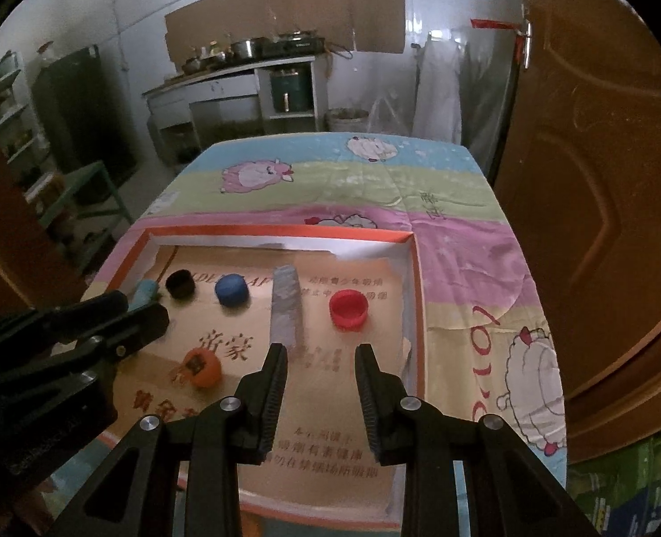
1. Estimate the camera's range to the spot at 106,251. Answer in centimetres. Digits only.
117
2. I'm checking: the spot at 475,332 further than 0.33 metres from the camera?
Nope
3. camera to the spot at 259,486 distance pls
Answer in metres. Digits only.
0.13
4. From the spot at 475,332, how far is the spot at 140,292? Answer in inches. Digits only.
12
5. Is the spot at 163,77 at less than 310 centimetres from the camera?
Yep
